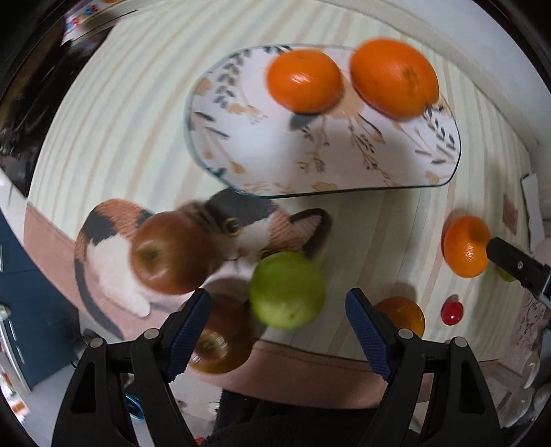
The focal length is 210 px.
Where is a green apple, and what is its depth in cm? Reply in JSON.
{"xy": [288, 284], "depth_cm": 12.4}
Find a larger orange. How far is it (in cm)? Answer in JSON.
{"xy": [391, 75], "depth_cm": 10.8}
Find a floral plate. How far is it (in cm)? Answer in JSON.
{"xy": [261, 148], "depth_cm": 16.7}
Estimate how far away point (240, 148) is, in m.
0.165
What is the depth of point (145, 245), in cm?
11.4
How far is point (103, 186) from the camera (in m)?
0.172
